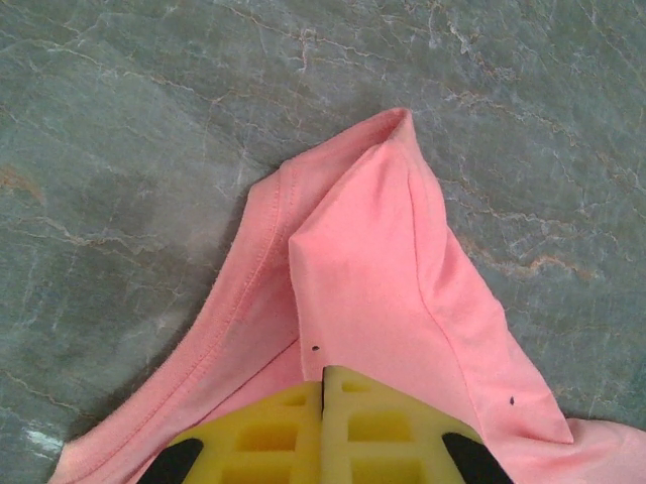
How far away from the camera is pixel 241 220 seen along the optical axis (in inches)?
7.49

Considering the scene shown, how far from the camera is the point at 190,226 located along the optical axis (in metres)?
0.180

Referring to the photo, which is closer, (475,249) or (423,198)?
(423,198)

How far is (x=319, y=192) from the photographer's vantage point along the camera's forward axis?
19.3 centimetres

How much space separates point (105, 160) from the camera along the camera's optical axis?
163mm

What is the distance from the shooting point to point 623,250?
34.5cm

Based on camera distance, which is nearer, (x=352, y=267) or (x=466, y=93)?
(x=352, y=267)

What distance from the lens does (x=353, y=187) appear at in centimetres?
19.7

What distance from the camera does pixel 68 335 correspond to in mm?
162

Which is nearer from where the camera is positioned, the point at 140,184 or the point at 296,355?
the point at 140,184

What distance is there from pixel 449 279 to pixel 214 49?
0.595ft

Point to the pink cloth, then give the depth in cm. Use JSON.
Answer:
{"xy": [373, 262], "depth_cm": 21.4}

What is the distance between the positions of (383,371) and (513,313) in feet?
0.403

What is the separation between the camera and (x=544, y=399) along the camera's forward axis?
0.999 feet

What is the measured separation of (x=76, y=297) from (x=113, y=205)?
41 millimetres

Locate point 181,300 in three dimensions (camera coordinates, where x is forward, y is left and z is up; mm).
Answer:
(182, 63, -27)

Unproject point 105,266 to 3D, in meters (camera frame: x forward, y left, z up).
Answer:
(0.166, 0.090, -0.010)

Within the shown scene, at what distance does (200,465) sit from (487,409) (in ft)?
0.899
